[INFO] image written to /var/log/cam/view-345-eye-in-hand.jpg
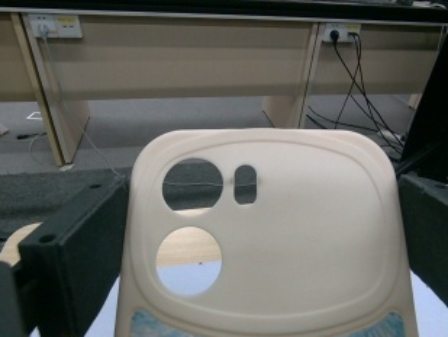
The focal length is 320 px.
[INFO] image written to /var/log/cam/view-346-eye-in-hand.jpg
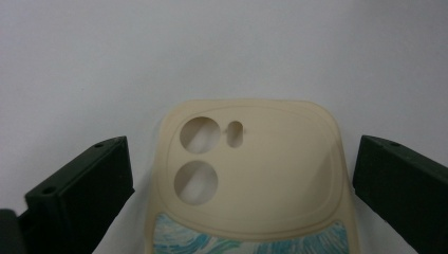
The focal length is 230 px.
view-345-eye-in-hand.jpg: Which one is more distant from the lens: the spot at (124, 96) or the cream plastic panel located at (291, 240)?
The spot at (124, 96).
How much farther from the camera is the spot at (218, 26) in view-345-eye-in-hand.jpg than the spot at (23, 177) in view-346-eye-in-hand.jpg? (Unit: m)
1.23 m.
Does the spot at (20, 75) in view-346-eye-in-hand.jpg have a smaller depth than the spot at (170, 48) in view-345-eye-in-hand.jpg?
Yes.
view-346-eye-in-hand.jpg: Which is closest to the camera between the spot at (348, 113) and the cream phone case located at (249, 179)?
The cream phone case located at (249, 179).
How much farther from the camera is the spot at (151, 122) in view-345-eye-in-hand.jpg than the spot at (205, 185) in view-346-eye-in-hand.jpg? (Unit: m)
1.87 m.
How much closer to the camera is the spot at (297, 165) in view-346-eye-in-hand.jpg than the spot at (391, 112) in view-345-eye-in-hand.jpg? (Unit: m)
2.05 m.
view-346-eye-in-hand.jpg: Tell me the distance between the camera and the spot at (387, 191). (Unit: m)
0.07 m.
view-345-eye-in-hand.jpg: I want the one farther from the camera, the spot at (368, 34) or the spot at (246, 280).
The spot at (368, 34).
